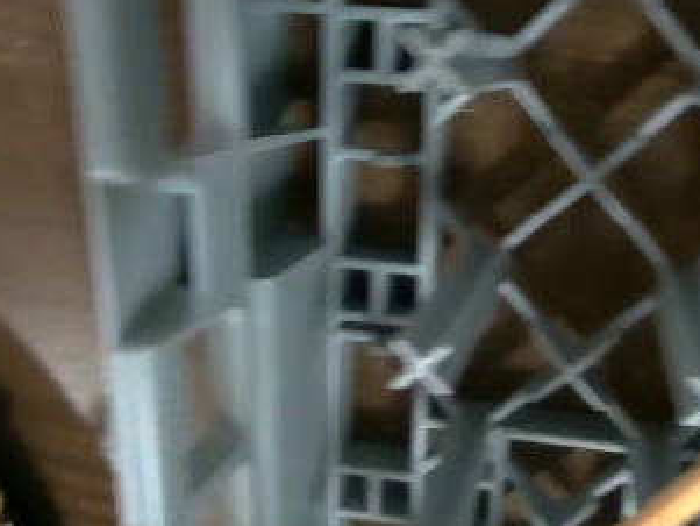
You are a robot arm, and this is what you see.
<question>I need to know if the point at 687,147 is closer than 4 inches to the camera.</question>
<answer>no</answer>
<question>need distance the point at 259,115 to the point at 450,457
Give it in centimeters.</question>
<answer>10.1 centimeters</answer>
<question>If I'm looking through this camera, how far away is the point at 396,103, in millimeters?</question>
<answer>210 millimeters</answer>
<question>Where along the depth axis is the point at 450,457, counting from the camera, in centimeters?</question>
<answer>20.4 centimeters</answer>
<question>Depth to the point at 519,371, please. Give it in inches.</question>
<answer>8.6 inches</answer>
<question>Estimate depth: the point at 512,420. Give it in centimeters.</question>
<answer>21.5 centimeters</answer>
